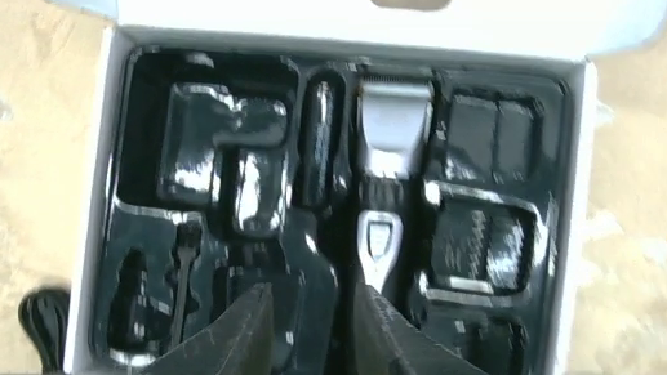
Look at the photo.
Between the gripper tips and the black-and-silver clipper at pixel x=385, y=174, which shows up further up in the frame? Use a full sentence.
The black-and-silver clipper at pixel x=385, y=174 is further up in the frame.
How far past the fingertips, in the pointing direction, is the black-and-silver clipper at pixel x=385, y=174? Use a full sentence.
Along the tool axis, the black-and-silver clipper at pixel x=385, y=174 sits beyond the tool tip by 125 mm.
